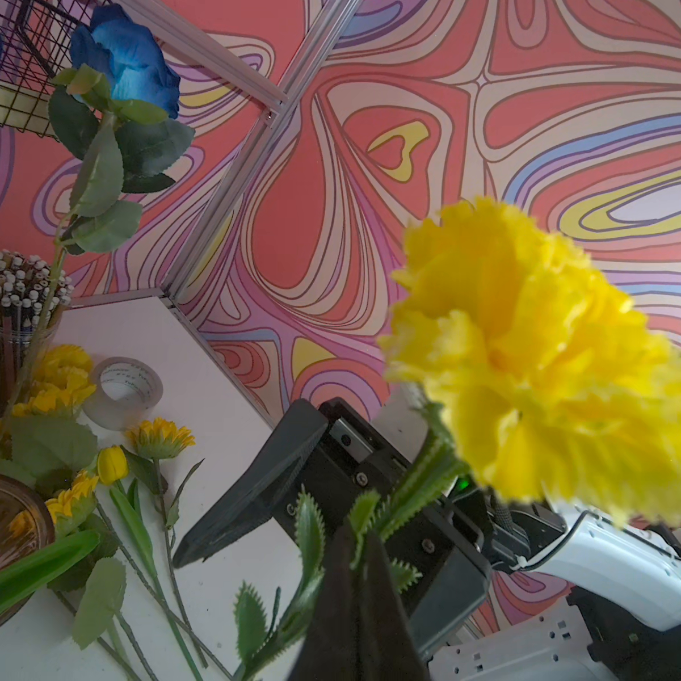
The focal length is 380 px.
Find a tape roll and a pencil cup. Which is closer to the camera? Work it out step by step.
Tape roll: at (127, 389), depth ~ 61.0 cm
Pencil cup: at (0, 331), depth ~ 39.8 cm
Comparison: 39.8 < 61.0
Closer to the camera: pencil cup
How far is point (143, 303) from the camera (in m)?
0.77
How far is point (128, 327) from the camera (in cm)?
70.3
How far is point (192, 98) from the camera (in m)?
0.58
